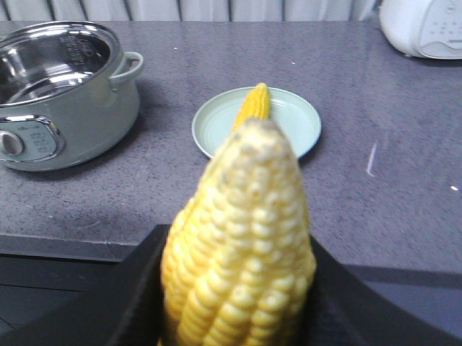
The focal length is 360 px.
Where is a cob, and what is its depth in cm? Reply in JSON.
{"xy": [240, 262], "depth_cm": 7.6}
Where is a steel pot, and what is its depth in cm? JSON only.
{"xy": [69, 97], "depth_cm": 45.8}
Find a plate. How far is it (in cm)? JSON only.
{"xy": [297, 118], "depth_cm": 57.2}
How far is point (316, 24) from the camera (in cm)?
83.1
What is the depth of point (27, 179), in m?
0.541
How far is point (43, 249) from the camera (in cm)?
48.8
